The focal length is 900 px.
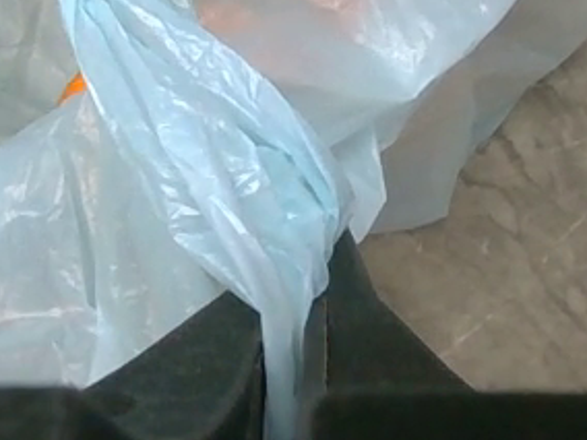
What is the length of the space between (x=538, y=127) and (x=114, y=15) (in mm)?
202

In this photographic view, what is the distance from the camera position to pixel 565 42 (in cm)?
28.1

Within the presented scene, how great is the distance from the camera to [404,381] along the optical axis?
0.083 m

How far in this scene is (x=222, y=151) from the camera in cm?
11.4

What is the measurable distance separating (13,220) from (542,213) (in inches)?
7.01

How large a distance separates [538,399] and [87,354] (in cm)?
15.4

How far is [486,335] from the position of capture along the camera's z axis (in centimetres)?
30.0

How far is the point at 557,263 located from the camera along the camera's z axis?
297 mm

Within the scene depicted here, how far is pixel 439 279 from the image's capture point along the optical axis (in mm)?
297

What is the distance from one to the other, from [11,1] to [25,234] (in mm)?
130

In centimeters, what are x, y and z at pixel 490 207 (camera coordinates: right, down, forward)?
(6.5, -0.4, 29.4)

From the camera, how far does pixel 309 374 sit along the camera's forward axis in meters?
0.088

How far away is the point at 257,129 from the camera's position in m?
0.115

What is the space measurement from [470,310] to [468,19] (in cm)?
14.3

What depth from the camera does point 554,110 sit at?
0.291 metres

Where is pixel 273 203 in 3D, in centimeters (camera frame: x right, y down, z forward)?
(-0.2, -0.2, 11.2)

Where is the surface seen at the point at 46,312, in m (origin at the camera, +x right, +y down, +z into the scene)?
(-0.048, 0.018, 0.182)
